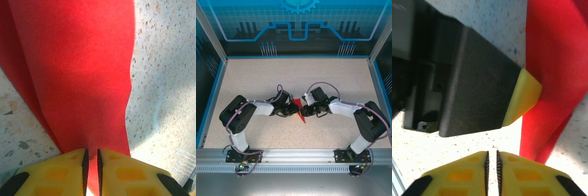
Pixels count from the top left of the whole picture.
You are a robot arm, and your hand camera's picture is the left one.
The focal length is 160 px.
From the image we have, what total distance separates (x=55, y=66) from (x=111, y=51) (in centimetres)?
3.6

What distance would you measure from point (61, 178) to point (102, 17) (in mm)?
79

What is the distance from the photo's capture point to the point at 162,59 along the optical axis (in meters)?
0.141

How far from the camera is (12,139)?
6.1 centimetres

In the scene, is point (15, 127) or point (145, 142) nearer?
point (15, 127)

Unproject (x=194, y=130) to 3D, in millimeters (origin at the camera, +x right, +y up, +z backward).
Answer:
(192, -65, -324)

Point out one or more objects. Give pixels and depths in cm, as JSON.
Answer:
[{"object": "paper plane", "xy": [82, 73], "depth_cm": 7.7}]

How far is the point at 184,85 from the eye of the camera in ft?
0.676

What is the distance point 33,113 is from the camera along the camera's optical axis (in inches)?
2.56

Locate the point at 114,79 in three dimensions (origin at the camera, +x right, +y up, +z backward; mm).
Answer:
(9, 11, -95)

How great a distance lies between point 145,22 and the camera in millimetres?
109

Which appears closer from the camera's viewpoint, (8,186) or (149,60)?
(8,186)

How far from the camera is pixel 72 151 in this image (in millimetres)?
81

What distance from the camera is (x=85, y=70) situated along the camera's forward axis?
0.078m

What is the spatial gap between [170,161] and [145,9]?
225 millimetres

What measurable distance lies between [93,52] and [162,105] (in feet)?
0.385

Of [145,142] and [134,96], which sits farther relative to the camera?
[145,142]

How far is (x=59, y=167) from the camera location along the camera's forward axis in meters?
0.069
